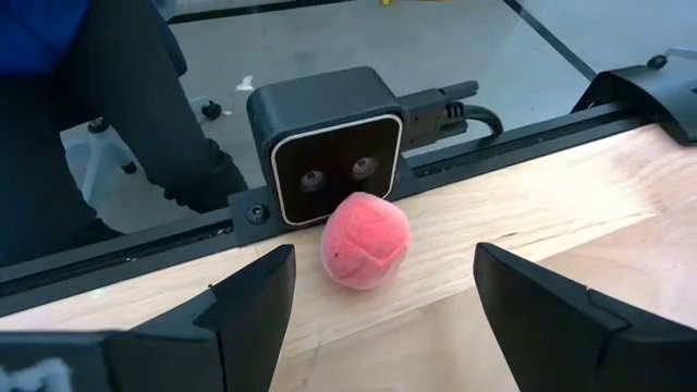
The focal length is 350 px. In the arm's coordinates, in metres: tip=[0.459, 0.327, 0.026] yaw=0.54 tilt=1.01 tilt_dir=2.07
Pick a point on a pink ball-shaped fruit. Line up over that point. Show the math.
Pink ball-shaped fruit: at (367, 240)
Going straight down, the gripper lands at: (381, 266)
Offset right in the image ≈ -0.004 m
Offset up in the image ≈ 0.006 m
Image right, in the arm's axes = (cos(yaw), sin(yaw)) = (cos(0.54), sin(0.54)) = (0.858, 0.514)
Image up, in the arm's axes = (-sin(yaw), cos(yaw)) = (-0.514, 0.858)
Move = offset right × image right + offset up × image up = -0.004 × (0.858, 0.514) + 0.006 × (-0.514, 0.858) = (-0.007, 0.003) m
Goal = tip + move = (0.459, 0.327) + (-0.007, 0.003) = (0.452, 0.330) m
Length of the move = √((-0.007)² + 0.003²) = 0.008 m
Lined up before moving (within 0.02 m)? 0.008 < 0.02, so yes
